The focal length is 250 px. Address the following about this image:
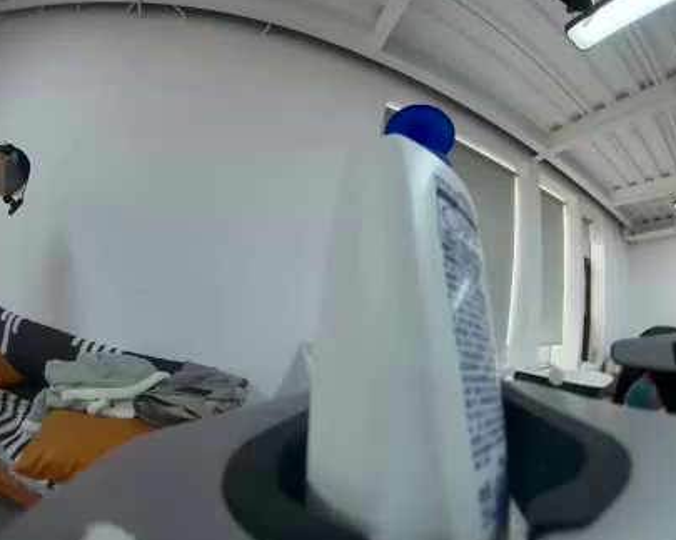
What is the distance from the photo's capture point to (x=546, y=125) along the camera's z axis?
1.619 metres

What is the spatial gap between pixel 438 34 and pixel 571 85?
1.167 metres

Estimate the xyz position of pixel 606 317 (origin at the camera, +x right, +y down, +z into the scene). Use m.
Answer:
(3.499, 0.726, 2.103)

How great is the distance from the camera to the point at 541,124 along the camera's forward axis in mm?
1630

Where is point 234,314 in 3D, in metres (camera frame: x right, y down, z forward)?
(-0.515, 0.216, 1.277)

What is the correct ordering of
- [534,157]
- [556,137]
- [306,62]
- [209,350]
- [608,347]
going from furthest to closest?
[608,347] > [534,157] > [556,137] > [306,62] > [209,350]

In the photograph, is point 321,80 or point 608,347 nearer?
point 321,80

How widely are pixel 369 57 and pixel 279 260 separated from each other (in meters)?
1.452

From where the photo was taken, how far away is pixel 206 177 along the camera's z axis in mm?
1274

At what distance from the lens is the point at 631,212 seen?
2172mm

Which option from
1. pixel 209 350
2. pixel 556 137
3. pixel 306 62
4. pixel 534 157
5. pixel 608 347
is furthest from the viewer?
pixel 608 347

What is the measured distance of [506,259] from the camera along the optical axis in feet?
6.296

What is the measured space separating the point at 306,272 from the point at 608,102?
9.007 feet

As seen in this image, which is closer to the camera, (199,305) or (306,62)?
(199,305)

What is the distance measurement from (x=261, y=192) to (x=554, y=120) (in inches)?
99.90

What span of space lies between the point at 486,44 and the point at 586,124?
122.0 cm

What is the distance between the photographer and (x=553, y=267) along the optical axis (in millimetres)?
2121

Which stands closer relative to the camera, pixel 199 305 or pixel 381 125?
pixel 199 305

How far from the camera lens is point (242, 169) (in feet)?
4.316

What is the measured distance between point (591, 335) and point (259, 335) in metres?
3.894

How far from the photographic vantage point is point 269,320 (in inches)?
51.58

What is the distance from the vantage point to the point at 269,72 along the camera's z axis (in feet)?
4.421

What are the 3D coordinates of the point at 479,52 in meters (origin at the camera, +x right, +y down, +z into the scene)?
(0.885, -1.577, 1.230)
